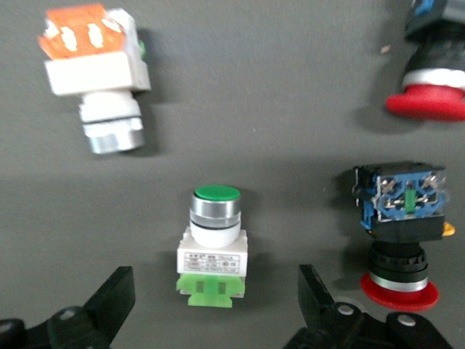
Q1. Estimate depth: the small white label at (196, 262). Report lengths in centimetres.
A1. I'd say 14.8 centimetres.

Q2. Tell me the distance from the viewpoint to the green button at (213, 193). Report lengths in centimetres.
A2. I'd say 15.1 centimetres.

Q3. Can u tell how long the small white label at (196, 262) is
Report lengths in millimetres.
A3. It measures roughly 29 millimetres.

